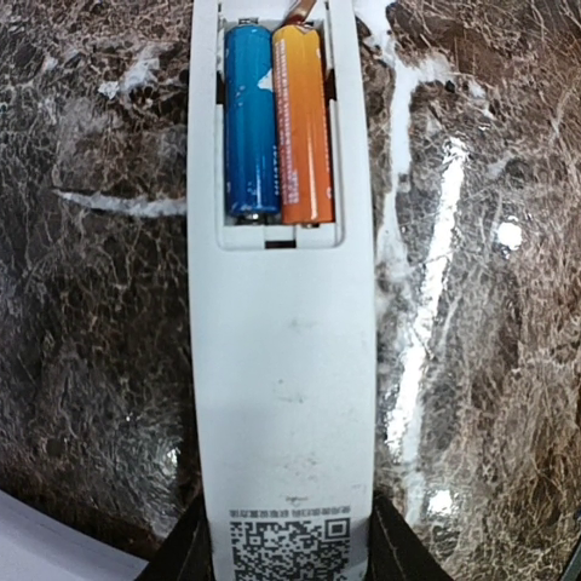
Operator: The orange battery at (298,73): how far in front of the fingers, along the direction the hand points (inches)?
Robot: 0.9 inches
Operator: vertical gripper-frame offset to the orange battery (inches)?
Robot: up by 3.8 inches
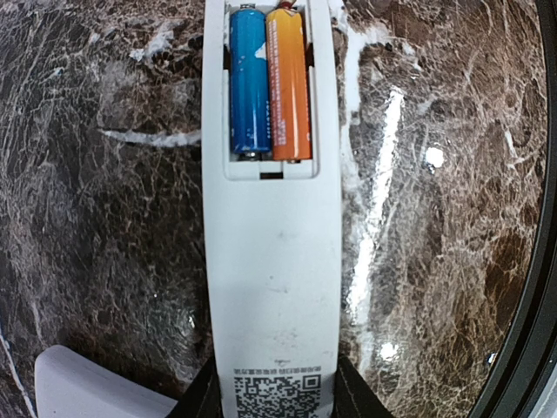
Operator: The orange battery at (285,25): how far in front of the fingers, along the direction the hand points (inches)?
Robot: 0.8 inches
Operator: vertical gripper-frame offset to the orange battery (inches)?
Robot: up by 4.1 inches
